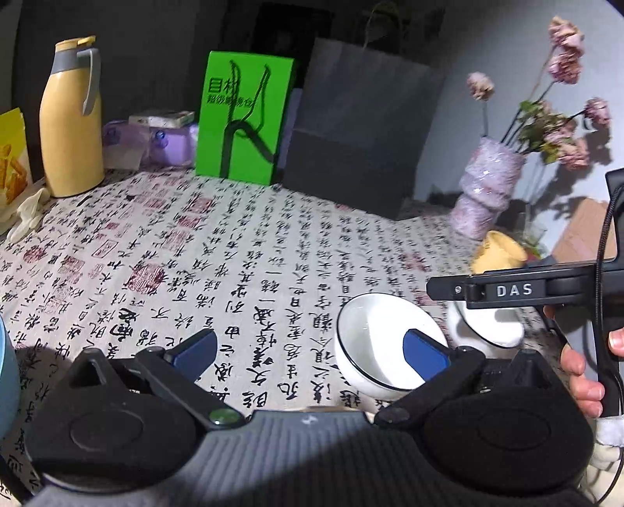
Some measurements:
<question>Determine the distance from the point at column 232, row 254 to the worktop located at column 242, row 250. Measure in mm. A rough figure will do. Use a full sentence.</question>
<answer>The 3D distance between the point at column 232, row 254 and the worktop located at column 242, row 250 comes to 18 mm.</answer>
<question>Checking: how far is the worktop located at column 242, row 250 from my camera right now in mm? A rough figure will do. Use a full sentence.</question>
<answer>The distance from the camera to the worktop located at column 242, row 250 comes out to 415 mm.</answer>
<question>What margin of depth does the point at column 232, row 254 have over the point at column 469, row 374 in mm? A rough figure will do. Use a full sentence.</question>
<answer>The depth of the point at column 232, row 254 minus the depth of the point at column 469, row 374 comes out to 324 mm.</answer>
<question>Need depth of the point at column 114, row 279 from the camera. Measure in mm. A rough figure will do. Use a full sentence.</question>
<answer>Measured from the camera, the point at column 114, row 279 is 309 mm away.</answer>
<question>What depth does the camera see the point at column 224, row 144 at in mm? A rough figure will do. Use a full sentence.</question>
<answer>From the lens, the point at column 224, row 144 is about 562 mm away.</answer>
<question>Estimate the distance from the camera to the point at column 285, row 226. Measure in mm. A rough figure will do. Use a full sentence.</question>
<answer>The z-distance from the camera to the point at column 285, row 226 is 493 mm.</answer>
